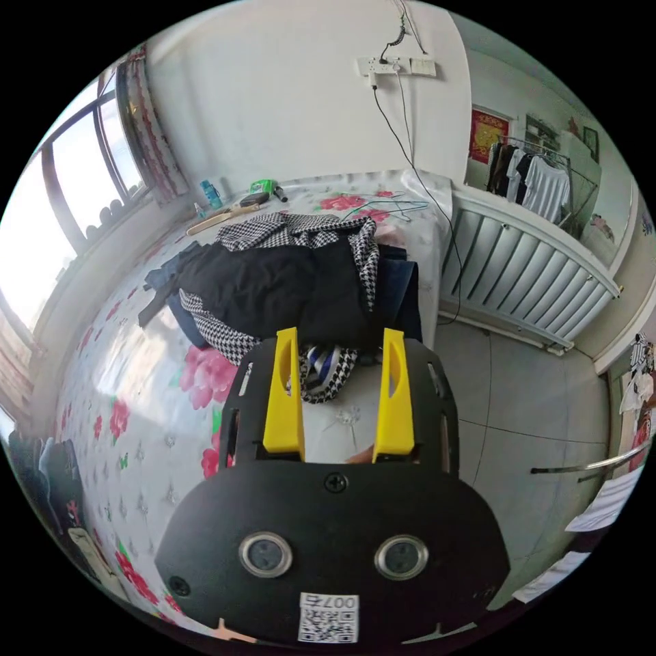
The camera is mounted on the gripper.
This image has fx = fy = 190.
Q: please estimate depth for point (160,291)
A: 54.5 cm
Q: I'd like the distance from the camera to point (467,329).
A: 120.5 cm
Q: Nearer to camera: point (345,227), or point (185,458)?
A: Point (185,458)
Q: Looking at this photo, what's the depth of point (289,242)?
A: 42.3 cm
